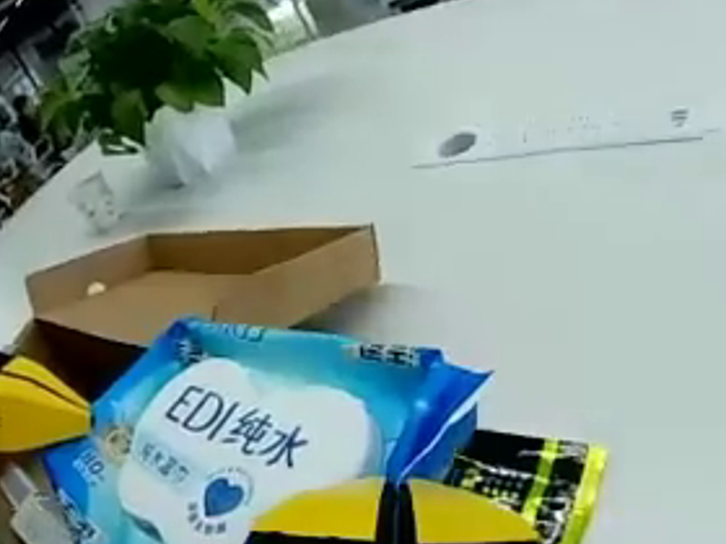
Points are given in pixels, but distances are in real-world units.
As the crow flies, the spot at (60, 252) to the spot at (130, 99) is 416 mm.
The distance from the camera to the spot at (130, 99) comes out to 632 mm.
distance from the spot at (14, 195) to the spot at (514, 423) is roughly 5668 mm
